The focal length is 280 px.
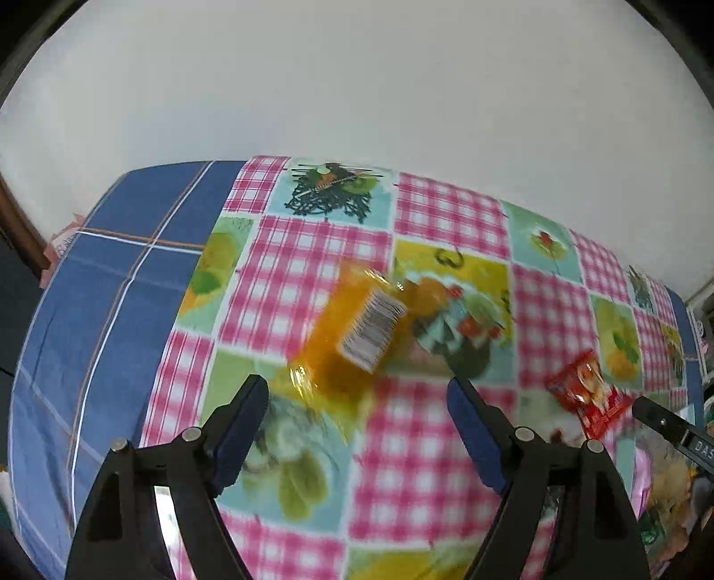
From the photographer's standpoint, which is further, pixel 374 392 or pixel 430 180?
pixel 430 180

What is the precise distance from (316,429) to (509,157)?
12.15 inches

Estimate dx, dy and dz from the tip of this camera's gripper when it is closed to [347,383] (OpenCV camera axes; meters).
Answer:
(-0.004, 0.008, 0.019)

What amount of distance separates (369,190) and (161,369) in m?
0.25

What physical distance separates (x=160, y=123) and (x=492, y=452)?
0.45 m

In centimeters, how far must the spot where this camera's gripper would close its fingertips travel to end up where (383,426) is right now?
6.7

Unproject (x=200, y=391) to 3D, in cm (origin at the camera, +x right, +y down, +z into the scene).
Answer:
(-11.4, 6.2, 17.2)

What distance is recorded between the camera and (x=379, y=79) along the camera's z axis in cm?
18.6

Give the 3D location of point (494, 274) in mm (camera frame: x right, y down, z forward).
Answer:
(127, -29, 229)

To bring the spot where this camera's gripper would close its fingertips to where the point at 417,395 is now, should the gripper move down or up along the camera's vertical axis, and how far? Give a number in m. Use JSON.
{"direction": "down", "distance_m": 0.029}

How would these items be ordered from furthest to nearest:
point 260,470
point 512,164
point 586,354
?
point 512,164
point 586,354
point 260,470

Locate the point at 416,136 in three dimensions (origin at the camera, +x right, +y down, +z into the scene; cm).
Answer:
(6.0, -16.9, 23.0)

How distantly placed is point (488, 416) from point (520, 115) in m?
0.27

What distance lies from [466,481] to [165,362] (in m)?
0.25

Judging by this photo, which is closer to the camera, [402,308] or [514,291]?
[402,308]

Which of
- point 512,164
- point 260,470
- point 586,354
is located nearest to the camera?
point 260,470

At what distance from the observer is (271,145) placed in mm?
261

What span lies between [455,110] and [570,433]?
0.32 m

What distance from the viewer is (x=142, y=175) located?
28.9 centimetres

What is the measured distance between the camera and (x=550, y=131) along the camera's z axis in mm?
182

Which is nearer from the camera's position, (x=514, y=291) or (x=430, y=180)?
(x=514, y=291)

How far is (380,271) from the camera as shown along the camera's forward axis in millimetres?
222

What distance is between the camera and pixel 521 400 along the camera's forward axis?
0.18 meters

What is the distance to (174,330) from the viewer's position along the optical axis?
0.19 m

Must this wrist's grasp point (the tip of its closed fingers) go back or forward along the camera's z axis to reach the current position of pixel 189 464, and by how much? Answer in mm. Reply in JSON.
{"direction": "back", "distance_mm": 75}

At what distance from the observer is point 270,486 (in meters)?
0.15

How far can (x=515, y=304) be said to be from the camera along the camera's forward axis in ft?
0.72
